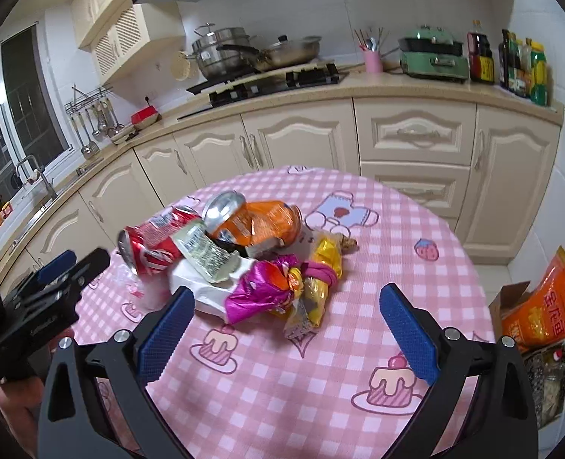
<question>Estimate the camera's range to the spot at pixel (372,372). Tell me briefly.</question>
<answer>That's 14.1 centimetres.</answer>
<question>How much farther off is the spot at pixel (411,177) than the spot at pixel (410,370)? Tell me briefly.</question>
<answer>I'd say 55.9 centimetres.</answer>
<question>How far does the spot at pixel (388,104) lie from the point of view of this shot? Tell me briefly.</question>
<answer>Maybe 56.2 centimetres.</answer>
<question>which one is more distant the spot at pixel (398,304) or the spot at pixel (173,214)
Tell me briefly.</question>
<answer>That's the spot at pixel (173,214).</answer>
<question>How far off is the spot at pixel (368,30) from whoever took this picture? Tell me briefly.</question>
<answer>The spot at pixel (368,30) sits about 74.1 centimetres away.</answer>
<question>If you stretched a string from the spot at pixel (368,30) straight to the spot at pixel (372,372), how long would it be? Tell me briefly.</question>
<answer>Roughly 125.7 centimetres.</answer>
